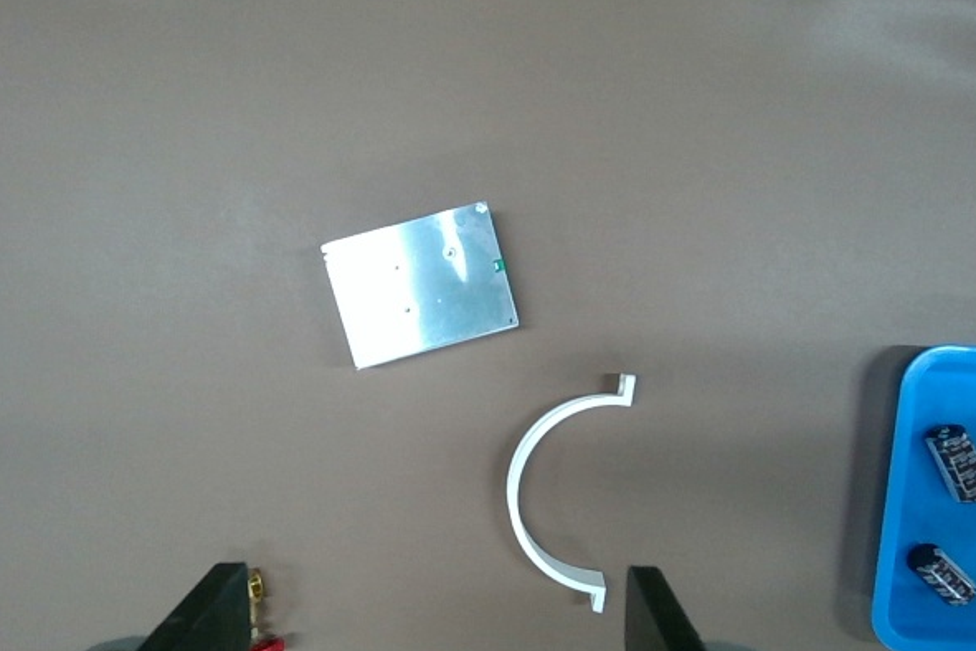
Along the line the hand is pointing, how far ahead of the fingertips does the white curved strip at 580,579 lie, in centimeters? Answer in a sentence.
Along the tool axis, the white curved strip at 580,579 sits beyond the tool tip by 35.7 cm.

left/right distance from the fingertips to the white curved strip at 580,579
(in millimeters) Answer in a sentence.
The left/right displacement of the white curved strip at 580,579 relative to the tool tip is 96 mm right.

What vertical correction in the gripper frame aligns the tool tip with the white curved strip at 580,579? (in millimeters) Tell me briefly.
Move the gripper 153 mm down.

